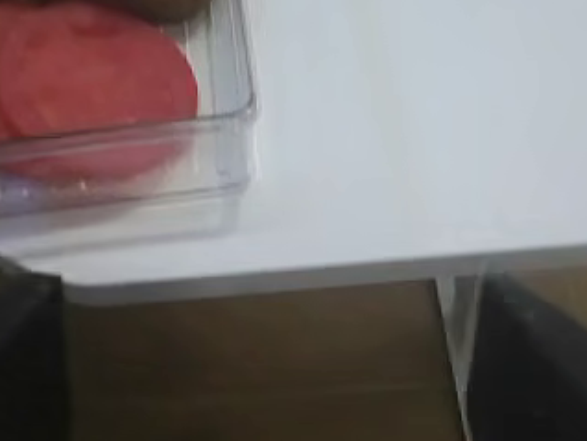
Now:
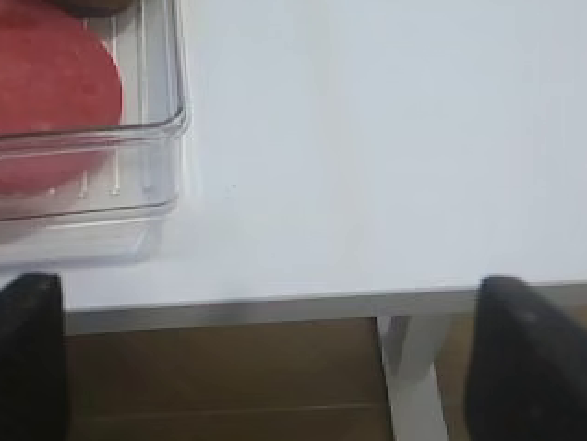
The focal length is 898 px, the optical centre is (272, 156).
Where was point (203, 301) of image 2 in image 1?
[274, 269]
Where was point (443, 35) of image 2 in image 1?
[484, 25]
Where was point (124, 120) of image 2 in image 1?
[200, 112]
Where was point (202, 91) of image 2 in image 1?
[265, 85]
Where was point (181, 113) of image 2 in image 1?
[252, 103]
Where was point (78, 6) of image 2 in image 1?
[153, 15]
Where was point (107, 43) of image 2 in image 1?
[182, 46]
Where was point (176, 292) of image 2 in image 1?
[250, 262]
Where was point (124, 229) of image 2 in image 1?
[202, 209]
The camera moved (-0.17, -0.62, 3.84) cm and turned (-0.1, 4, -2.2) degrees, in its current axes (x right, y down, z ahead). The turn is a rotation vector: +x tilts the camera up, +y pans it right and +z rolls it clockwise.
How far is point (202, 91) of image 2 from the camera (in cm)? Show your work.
Match in image 1: (265, 85)
Lens distortion: small
Corrected for the turn = (265, 85) rotated by (0.1, -4, 2.2) degrees = (205, 82)
Shift in y = 82 - 91 = -9 px, too small to triangulate
Depth by eye: about 34.5 cm
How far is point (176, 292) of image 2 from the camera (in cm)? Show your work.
Match in image 1: (250, 262)
Lens distortion: small
Corrected for the turn = (250, 262) rotated by (0.1, -4, 2.2) degrees = (183, 259)
Shift in y = 259 - 292 = -33 px
Pixels from centre = 259 - 156 = 103 px
Depth = (focal length * move down - pixels from centre * move ahead) / shift = (898 * (-0.62) - 103 * 3.84) / (-33) = (-556.76 - 395.52) / (-33) = -952.28 / (-33) = 28.9 cm
